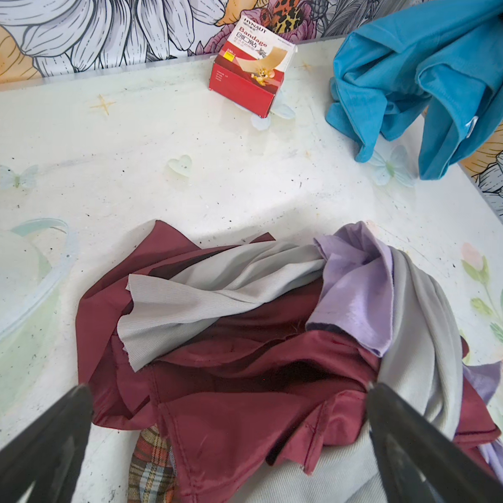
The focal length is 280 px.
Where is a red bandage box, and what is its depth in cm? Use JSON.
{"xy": [254, 57], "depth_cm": 44.9}
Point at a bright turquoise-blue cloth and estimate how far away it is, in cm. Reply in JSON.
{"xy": [439, 56], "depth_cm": 36.4}
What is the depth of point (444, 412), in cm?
18.0
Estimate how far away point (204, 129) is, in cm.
43.0
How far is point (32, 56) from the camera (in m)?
0.39
